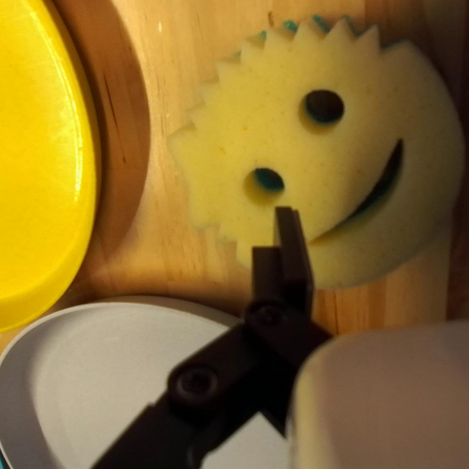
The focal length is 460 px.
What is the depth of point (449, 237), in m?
0.20
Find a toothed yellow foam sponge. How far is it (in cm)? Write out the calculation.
Pixel: (320, 134)
Edge pixels: (217, 63), (431, 238)
Size in pixels = sqrt((431 - 217)**2 + (238 - 63)**2) = 276 px
Real size ~ 9.8 cm
Depth = focal length * real size / size in pixels = 460 * 9.8 / 276 = 16.3 cm
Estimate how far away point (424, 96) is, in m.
0.15
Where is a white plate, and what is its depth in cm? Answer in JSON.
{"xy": [85, 365], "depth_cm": 29.1}
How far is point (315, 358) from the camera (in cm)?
7.6
